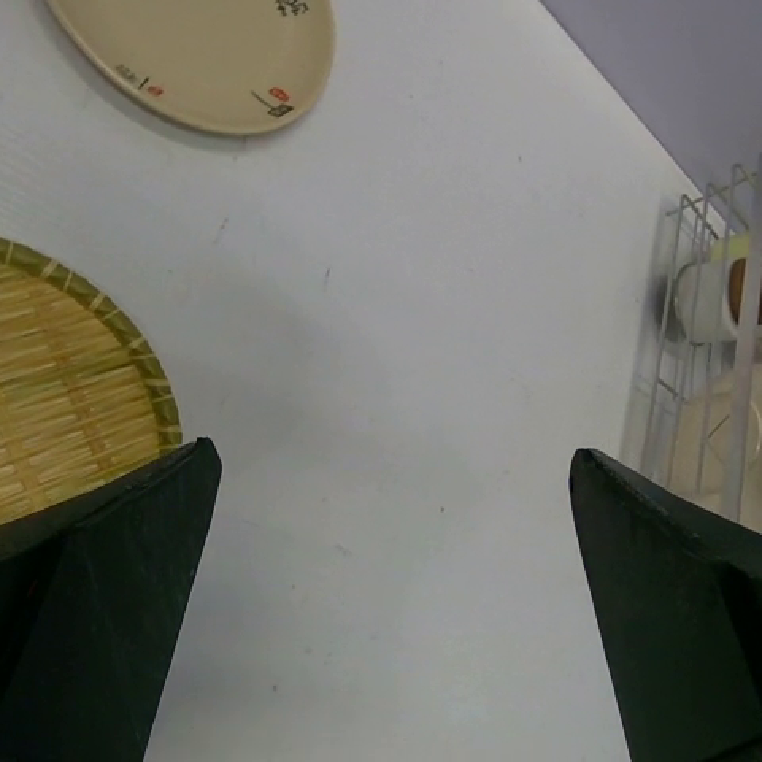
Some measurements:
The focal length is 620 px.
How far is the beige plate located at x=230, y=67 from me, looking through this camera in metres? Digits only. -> 0.322
